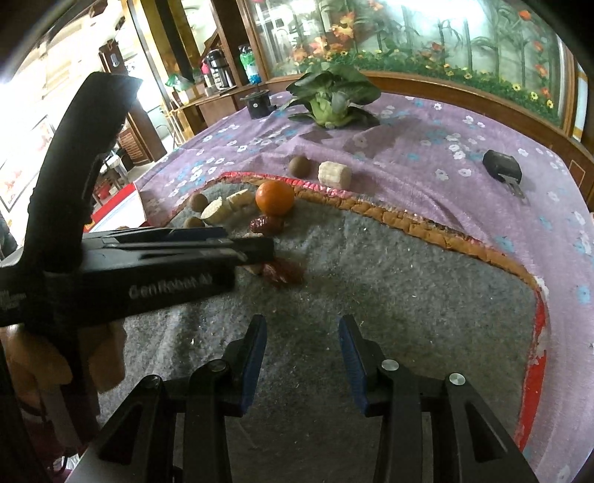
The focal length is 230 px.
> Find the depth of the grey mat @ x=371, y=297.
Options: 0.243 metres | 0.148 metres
0.148 metres
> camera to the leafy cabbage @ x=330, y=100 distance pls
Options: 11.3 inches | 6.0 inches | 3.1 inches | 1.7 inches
11.3 inches
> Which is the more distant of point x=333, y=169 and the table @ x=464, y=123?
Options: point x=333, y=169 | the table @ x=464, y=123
the table @ x=464, y=123
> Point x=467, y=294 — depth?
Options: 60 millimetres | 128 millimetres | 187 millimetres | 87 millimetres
128 millimetres
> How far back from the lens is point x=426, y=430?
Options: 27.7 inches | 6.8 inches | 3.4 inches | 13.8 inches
3.4 inches
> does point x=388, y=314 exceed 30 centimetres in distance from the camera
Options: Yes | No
No
